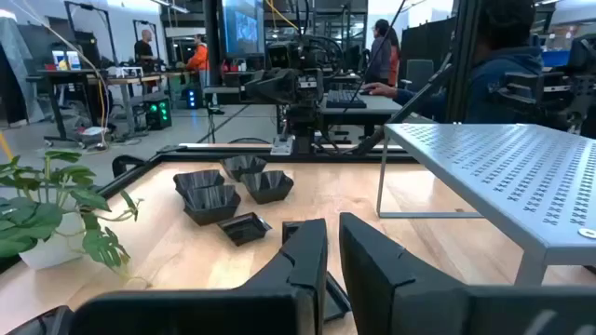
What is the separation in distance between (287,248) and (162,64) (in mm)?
5271

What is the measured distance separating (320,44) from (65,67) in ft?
15.34

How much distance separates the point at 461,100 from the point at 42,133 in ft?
18.12

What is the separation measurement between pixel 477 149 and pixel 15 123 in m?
5.75

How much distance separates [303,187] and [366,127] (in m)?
0.70

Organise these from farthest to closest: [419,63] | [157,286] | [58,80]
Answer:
1. [419,63]
2. [58,80]
3. [157,286]

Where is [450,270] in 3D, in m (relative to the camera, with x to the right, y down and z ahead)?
(0.187, 0.124, 0.373)

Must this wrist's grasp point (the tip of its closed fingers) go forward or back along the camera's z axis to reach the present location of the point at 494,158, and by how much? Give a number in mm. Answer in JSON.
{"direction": "forward", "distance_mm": 195}

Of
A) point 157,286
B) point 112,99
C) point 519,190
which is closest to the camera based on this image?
point 519,190

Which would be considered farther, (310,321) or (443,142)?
(443,142)

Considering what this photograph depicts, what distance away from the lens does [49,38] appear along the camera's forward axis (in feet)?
12.73

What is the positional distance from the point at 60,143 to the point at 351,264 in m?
5.20

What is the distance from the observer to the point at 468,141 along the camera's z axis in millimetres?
363

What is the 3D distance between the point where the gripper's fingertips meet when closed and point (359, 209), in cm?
43.3

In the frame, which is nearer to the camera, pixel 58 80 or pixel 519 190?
pixel 519 190

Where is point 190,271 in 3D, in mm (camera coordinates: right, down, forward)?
(-137, 125, 372)

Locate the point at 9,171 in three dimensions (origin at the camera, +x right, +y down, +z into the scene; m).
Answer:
(-0.334, 0.001, 0.343)

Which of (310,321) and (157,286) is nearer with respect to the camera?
(310,321)

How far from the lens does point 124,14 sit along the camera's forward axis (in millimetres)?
4240

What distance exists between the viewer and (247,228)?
0.45 metres

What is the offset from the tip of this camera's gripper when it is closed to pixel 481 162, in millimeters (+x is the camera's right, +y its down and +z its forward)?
(168, -27, 184)

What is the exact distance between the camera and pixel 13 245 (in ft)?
0.98

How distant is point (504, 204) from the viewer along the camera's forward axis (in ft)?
0.70

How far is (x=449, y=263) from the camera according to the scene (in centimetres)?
38.5

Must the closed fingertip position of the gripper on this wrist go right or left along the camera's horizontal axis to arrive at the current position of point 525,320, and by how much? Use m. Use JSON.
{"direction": "right", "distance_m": 0.017}

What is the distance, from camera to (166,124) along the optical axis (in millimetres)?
4969

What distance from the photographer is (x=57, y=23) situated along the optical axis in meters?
3.88
